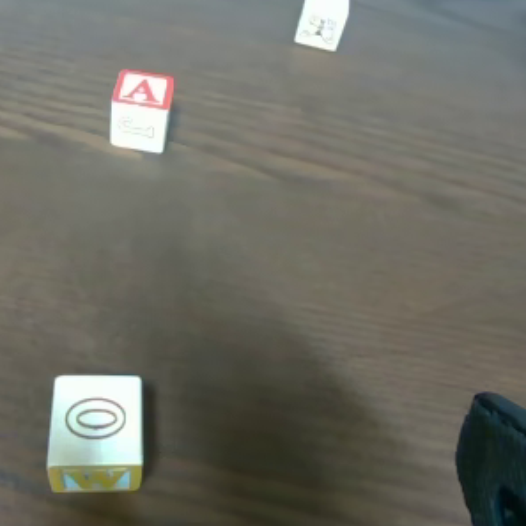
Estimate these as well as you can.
Query: Someone named the side of the pale block at (323, 16) that the pale wooden cube at (142, 92) is on and got it wrong. Which side did they name, right or left?
Result: right
Query: Leave the leftmost of the two items and take the other. Which one gets taken, the pale wooden cube at (142, 92) or the pale block at (323, 16)?
Result: the pale block
